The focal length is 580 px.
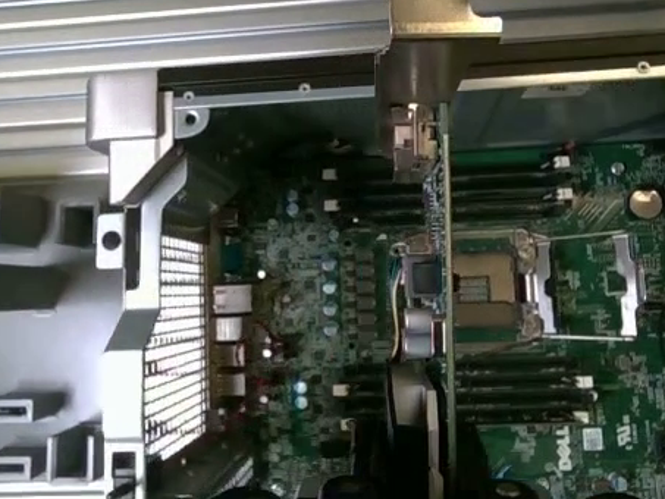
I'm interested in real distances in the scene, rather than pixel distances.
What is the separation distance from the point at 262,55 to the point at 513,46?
0.784ft

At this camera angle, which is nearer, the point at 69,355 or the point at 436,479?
the point at 436,479

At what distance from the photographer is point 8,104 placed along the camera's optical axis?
44.6cm

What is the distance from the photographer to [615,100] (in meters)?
0.272

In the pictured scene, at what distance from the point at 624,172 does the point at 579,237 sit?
53 mm

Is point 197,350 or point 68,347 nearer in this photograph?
point 197,350

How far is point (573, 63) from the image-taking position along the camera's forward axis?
0.224 meters

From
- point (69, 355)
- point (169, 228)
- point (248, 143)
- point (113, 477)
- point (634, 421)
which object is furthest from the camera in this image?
point (69, 355)

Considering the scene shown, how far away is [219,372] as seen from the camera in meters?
0.372

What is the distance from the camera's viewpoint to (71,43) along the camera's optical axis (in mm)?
442

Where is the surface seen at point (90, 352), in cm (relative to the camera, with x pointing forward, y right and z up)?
(41.7, -16.9, -7.2)

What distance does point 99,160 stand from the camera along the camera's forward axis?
1.419 feet

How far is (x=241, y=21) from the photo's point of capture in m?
0.425

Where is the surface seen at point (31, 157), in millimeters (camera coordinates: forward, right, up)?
(441, -226, 69)

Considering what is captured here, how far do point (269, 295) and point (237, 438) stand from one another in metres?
0.090

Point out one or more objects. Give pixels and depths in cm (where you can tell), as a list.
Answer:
- socket (524,297): 36.1 cm
- gpu (441,297)

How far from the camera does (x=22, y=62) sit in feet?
1.464

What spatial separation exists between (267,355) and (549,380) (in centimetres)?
17.7
